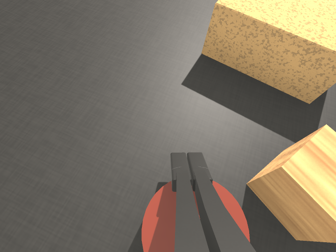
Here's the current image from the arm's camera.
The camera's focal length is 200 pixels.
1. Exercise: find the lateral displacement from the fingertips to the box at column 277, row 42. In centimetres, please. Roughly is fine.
right by 7
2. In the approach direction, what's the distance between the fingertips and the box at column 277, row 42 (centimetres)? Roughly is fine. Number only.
5
